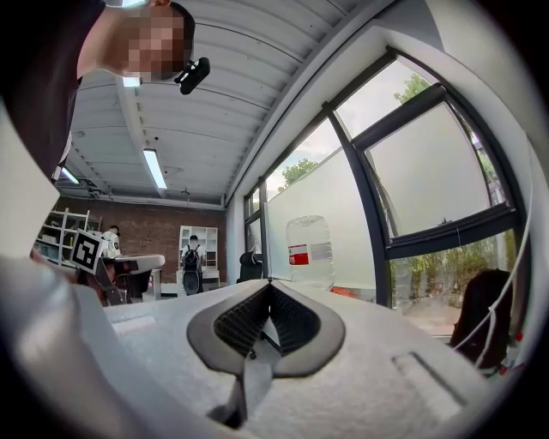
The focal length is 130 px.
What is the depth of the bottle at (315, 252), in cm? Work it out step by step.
True size ≈ 21.4 cm
Endpoints: (289, 256), (331, 251)
Size in the image = √((331 - 289)² + (256 - 251)²) = 42 px
Depth = focal length × true size / size in the image = 130 × 21.4 / 42 = 66.2 cm
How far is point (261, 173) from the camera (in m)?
2.348
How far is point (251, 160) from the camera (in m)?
2.133
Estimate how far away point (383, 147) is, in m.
0.724
